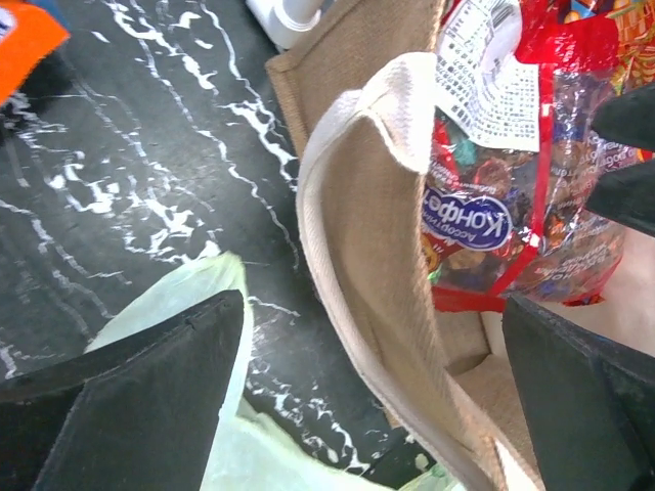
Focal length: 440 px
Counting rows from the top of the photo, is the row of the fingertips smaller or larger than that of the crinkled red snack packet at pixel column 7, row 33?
Larger

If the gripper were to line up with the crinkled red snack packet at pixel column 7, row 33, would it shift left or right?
Left

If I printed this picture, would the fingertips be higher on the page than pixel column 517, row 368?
Yep

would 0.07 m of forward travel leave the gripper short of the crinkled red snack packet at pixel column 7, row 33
Yep

